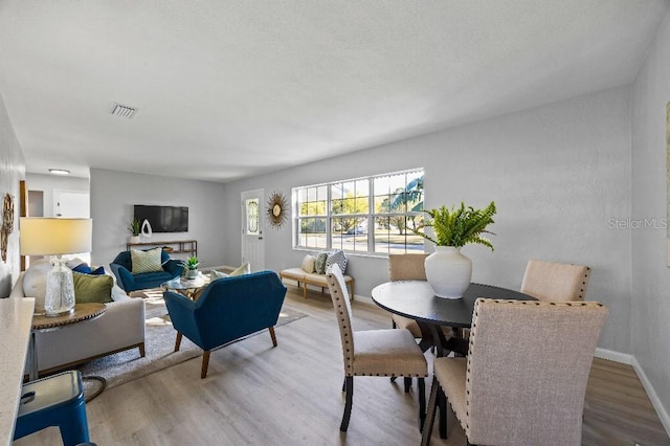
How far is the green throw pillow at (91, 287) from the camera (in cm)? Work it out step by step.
Edges: (74, 285), (113, 285)
Physical size: about 33.3 cm
Size in the image = 113 - 74 = 39 px
Focal length: about 290 px
Distance = focal length * physical size / size in the image = 290 * 33.3 / 39 = 247.6 cm
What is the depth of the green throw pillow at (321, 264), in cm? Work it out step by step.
Edges: (323, 251), (318, 273)
Physical size: about 36.4 cm
Size in the image = sqrt((323 - 318)^2 + (273 - 251)^2) = 23 px
Distance = focal length * physical size / size in the image = 290 * 36.4 / 23 = 459.0 cm
